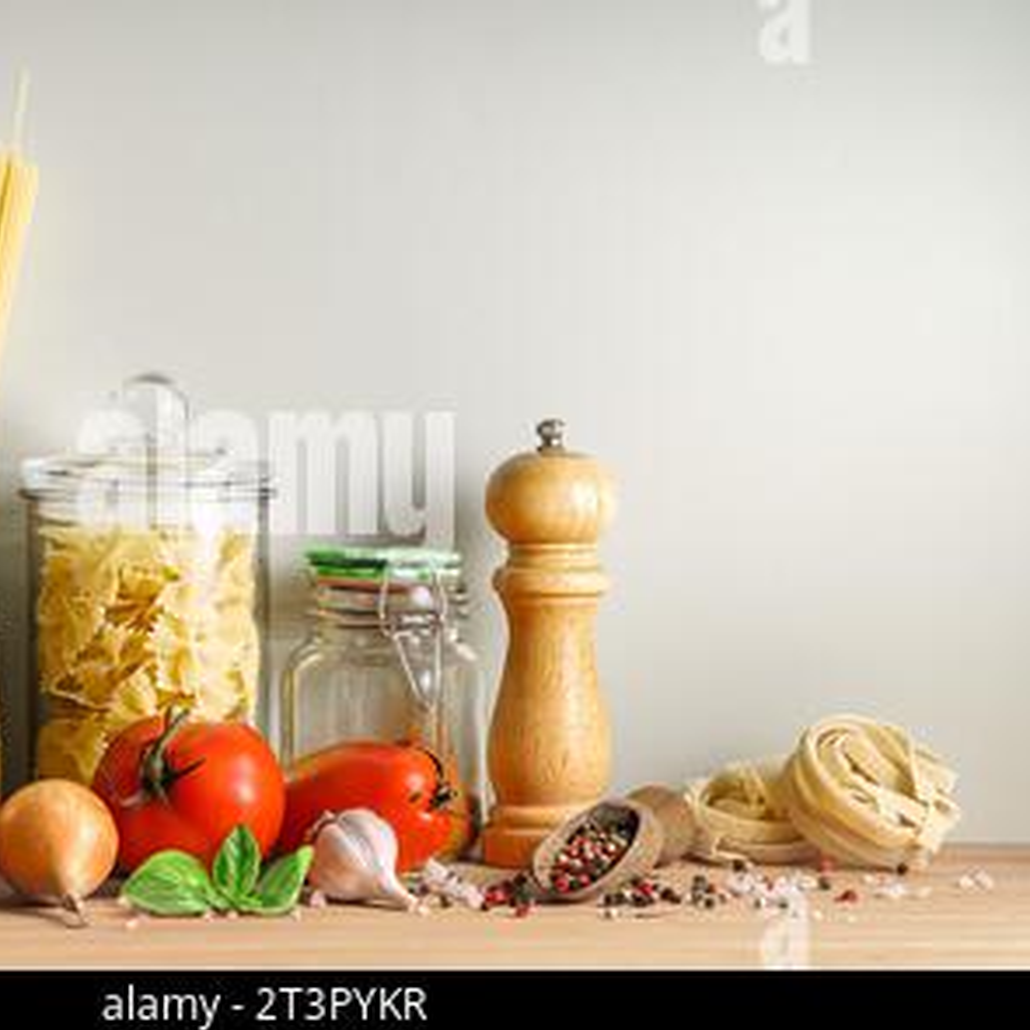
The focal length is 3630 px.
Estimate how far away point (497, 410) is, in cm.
155.4
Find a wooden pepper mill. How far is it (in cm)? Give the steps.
Location: (546, 644)
Edges: (525, 864), (556, 420)
Span in the image = sqrt((556 - 525)**2 + (864 - 420)**2) = 445 px
Actual span ~ 18.1 cm
Depth = focal length * actual span / span in the image = 3630 * 18.1 / 445 = 147.6 cm
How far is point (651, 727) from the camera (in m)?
1.561
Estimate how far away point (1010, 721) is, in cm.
156.4
